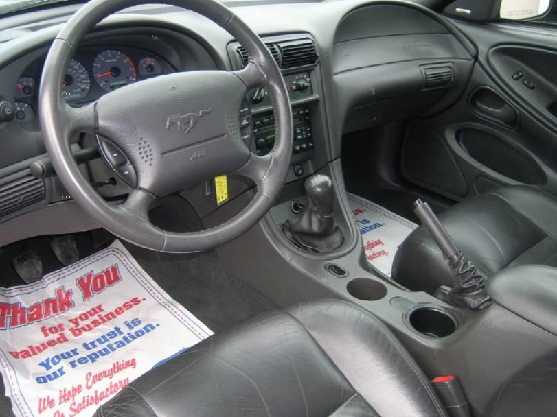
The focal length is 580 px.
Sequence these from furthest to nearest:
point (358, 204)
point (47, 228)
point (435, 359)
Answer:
1. point (358, 204)
2. point (47, 228)
3. point (435, 359)

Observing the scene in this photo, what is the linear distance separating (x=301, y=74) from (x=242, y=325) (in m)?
0.91

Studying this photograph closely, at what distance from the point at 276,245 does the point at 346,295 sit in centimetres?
29

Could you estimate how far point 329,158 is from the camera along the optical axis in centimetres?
191

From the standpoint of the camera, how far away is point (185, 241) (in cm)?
110

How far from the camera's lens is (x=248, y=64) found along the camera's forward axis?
4.32ft

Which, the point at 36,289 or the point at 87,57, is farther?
the point at 36,289

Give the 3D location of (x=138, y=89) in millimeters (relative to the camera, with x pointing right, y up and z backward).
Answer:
(-269, 229, -1116)

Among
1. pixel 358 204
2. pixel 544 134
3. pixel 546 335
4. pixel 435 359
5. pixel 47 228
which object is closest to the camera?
pixel 546 335

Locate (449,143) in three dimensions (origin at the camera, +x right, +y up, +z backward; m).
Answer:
(0.72, 0.28, -2.44)

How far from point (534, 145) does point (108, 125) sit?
5.56 ft

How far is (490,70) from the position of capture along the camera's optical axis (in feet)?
7.51

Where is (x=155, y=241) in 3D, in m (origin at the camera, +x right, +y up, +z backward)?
(-0.23, -0.06, -1.07)

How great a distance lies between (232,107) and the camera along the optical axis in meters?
1.24

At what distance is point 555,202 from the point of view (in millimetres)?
1828

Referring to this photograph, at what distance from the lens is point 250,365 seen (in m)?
1.06

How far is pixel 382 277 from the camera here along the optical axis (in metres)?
1.67

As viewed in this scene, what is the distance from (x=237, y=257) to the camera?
77.9 inches

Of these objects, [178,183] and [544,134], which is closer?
[178,183]

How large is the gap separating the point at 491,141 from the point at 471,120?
0.12 metres

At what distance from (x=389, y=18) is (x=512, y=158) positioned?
719mm

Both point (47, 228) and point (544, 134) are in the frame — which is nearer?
point (47, 228)

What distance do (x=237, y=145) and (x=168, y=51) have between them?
0.46 m
